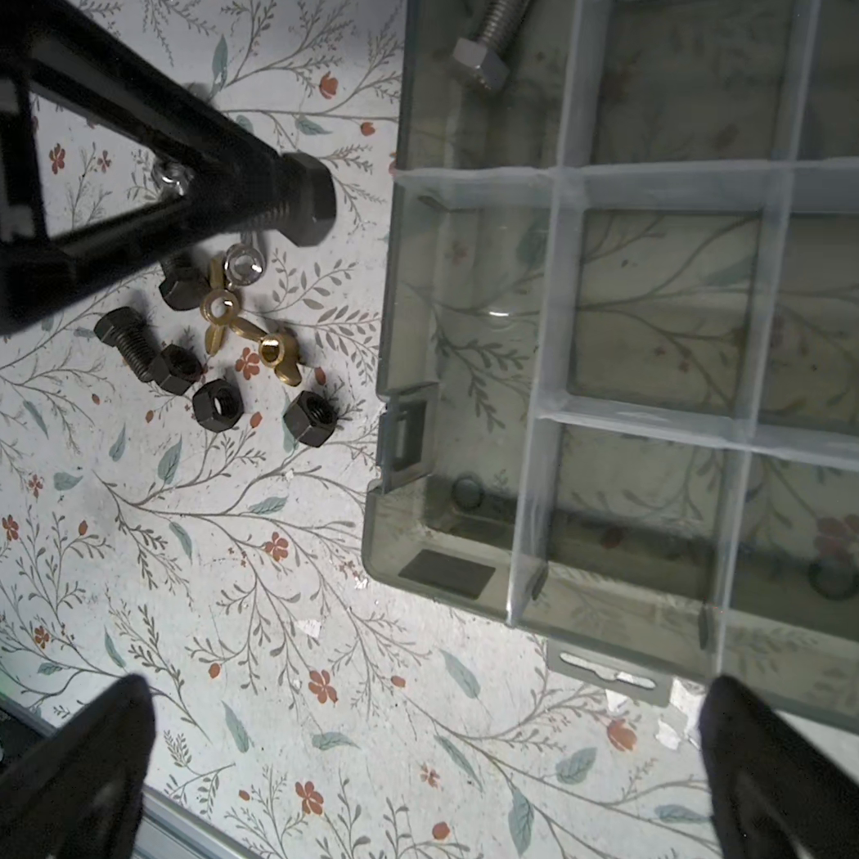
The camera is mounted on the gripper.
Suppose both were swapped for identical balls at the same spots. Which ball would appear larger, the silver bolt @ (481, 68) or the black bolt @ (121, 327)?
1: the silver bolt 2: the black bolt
1: the silver bolt
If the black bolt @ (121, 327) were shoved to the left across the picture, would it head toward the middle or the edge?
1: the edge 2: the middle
1: the edge
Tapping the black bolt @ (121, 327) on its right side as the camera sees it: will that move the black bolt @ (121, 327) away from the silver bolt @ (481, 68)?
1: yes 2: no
1: yes
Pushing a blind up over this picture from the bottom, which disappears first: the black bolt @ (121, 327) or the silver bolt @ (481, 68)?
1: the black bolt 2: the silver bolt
1: the black bolt
